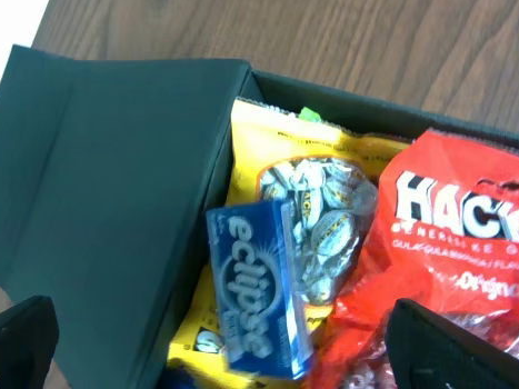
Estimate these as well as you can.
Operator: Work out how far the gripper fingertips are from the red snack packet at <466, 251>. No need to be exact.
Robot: 11 centimeters
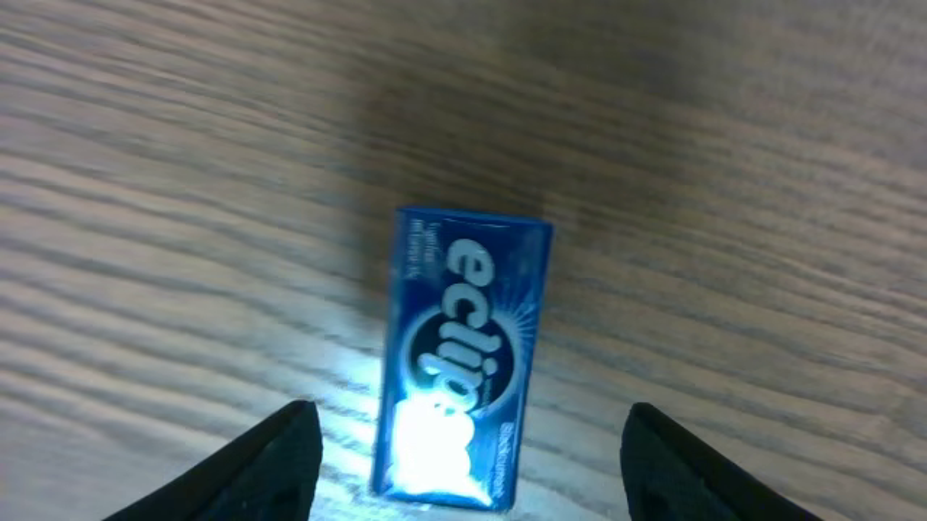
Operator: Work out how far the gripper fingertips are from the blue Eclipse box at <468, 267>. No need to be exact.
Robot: 4 centimeters
